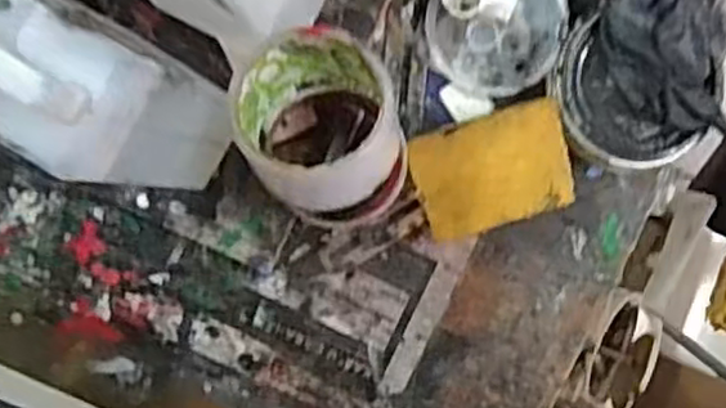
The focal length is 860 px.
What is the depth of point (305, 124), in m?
0.456
